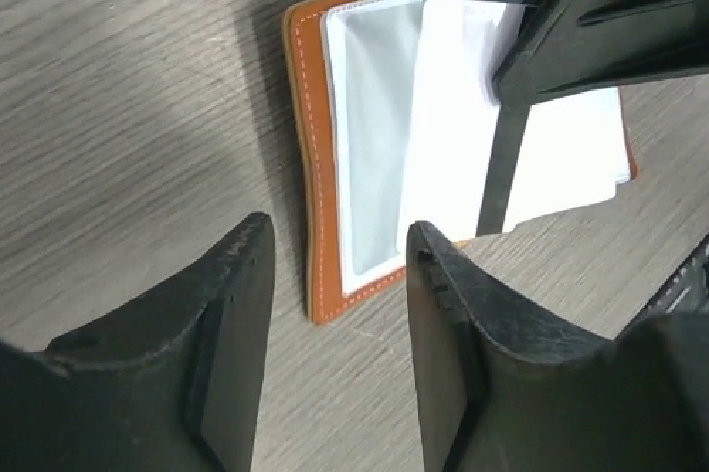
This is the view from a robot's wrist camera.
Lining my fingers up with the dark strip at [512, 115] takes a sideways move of 6 centimeters right.
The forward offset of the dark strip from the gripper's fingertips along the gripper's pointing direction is 6 centimeters.
